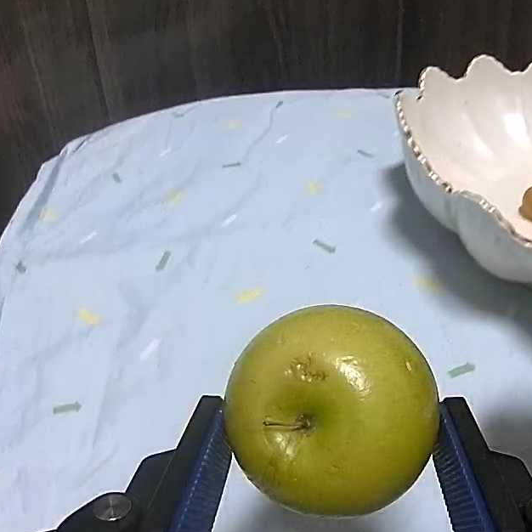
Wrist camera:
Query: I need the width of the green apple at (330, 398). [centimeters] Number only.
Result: 4.5
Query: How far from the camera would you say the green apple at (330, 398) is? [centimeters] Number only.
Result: 9.8
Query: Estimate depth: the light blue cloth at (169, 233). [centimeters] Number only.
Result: 32.2
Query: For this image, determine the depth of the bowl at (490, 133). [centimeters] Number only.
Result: 38.7
